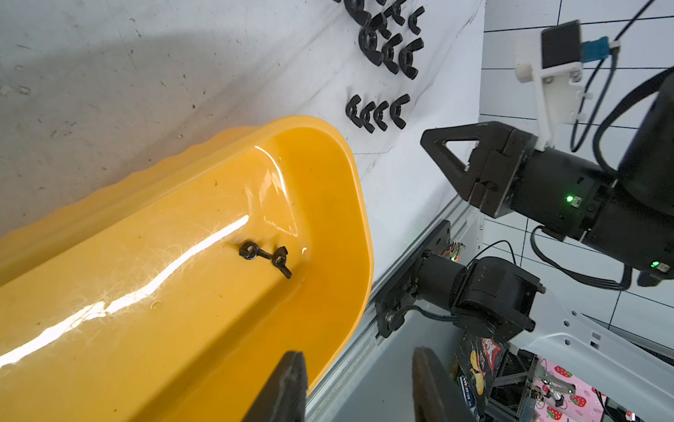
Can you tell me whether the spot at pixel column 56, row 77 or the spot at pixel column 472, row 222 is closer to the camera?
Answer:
The spot at pixel column 56, row 77
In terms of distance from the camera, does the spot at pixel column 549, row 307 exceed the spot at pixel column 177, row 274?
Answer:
Yes
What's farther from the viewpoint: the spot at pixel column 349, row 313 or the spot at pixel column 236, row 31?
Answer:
The spot at pixel column 349, row 313
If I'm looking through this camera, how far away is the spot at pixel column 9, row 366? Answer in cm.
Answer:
Around 14.8 cm
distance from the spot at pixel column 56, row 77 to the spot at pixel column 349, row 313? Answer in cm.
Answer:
Around 20.5 cm
